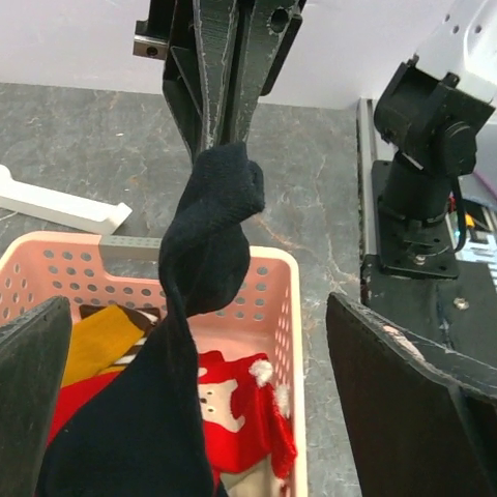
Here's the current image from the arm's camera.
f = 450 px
Prompt: How far forward of the tool tip is the pink basket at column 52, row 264, along the tool axis? Round it. Use a full sentence.
Response: The along-axis distance from the fingertips to the pink basket works out to 13 centimetres.

Prompt: Determine if the pink basket is positioned left of the end effector.
Response: yep

Prompt: How far does the yellow sock at column 107, row 333 sit to either side of the jaws? Round it. Use a full sentence.
Response: For the fingers to line up with the yellow sock at column 107, row 333, the hand should shift 7 centimetres left.

